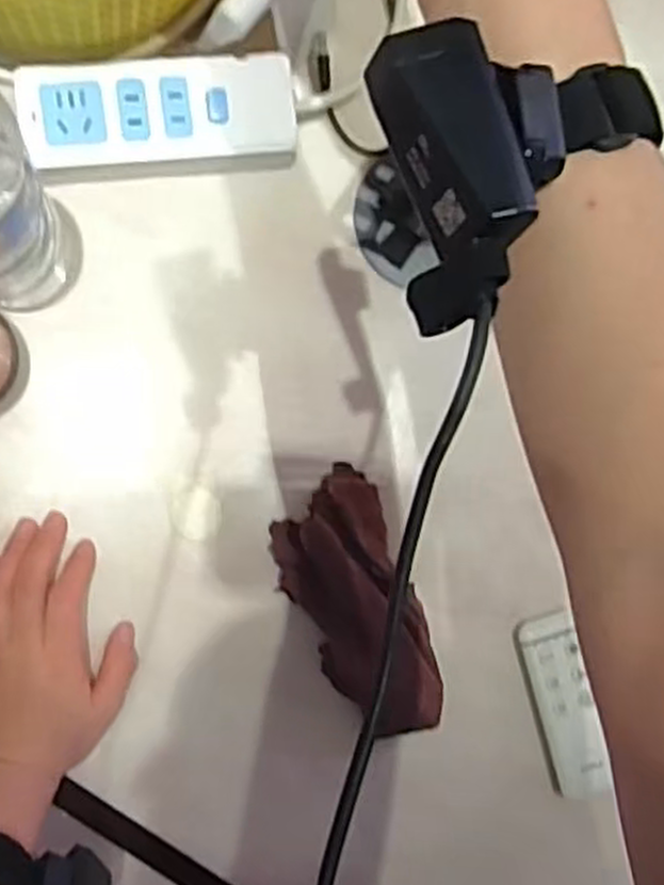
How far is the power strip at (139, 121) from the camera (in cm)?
48.3
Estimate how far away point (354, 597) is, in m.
0.513
